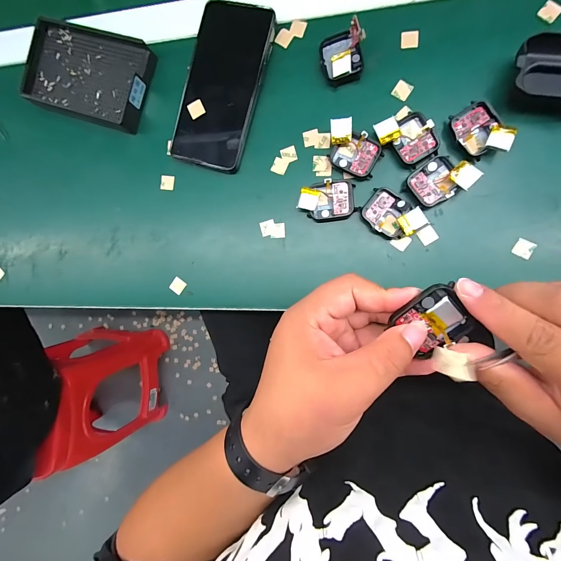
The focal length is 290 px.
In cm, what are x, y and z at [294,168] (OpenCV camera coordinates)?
(1.5, -11.6, 29.9)

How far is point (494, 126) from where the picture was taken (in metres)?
0.26

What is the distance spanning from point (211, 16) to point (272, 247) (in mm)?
243

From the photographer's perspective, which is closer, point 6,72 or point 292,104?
point 292,104

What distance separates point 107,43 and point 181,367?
1008mm

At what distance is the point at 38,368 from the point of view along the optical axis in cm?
66.6

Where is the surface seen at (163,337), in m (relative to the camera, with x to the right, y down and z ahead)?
(-0.448, 0.217, 1.097)

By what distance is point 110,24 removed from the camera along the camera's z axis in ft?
1.01

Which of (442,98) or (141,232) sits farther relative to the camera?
(141,232)

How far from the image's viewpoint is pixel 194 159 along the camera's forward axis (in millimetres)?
309

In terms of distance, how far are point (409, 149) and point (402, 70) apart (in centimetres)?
8.1

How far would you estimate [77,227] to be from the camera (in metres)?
0.34

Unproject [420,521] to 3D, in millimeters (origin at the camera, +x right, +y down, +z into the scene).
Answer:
(90, 154, 184)

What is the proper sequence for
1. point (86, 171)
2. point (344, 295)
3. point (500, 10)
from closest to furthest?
point (344, 295)
point (500, 10)
point (86, 171)

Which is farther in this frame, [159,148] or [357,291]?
[159,148]

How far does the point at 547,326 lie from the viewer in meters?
0.15

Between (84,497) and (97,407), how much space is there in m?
0.38

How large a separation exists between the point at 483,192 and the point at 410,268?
9.7cm

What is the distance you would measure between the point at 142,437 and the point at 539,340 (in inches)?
51.70

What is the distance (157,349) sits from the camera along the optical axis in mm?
1048

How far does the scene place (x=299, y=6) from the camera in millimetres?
293

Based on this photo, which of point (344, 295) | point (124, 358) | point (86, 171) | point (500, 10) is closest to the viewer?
point (344, 295)

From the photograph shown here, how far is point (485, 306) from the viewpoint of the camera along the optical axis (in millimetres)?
160
